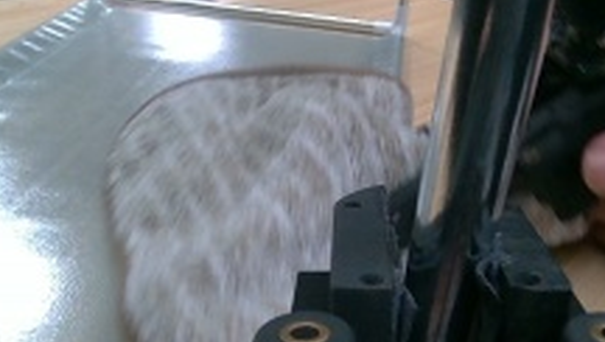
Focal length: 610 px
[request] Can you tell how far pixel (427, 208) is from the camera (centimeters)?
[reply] It's about 8.7 centimeters away.
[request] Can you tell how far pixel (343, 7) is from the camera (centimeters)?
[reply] It's about 60.7 centimeters away.
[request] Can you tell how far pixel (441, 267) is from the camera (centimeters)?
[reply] It's about 8.6 centimeters away.
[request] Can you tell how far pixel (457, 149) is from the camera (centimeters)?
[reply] It's about 8.2 centimeters away.
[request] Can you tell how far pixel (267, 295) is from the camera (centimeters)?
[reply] It's about 21.4 centimeters away.
